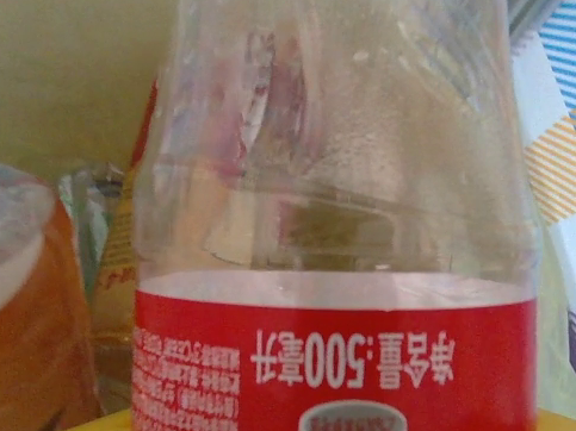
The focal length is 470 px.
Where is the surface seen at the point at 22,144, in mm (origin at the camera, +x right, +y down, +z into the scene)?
(-137, -36, 253)

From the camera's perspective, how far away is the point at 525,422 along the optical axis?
0.055 meters

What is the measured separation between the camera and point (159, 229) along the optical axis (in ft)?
0.216

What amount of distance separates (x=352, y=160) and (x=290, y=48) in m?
0.019

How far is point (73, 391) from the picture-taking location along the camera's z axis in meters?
0.113

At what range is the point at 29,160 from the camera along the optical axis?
0.855 feet

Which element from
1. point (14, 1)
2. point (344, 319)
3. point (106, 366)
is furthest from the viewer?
point (14, 1)

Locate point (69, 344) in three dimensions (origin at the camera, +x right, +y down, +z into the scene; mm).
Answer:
(-50, 30, 109)

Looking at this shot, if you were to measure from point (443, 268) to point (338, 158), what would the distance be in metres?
0.020

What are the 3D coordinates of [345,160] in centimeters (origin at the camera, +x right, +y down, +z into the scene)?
(0.8, -0.7, 6.2)

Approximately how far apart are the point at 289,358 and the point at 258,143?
0.030 m

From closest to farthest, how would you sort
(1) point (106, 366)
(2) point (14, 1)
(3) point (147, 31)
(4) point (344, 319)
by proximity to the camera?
1. (4) point (344, 319)
2. (1) point (106, 366)
3. (2) point (14, 1)
4. (3) point (147, 31)

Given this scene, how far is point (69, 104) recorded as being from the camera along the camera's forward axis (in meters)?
0.246

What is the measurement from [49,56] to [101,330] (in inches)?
5.27

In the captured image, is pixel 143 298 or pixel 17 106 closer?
pixel 143 298

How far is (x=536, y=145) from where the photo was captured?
0.467 meters

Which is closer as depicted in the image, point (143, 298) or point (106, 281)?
point (143, 298)

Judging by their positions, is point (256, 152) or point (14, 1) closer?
point (256, 152)

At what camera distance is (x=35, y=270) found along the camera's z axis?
92mm

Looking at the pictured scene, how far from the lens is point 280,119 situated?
65 millimetres

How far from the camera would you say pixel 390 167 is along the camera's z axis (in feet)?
0.206

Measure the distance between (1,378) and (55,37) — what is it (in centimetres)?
16.0
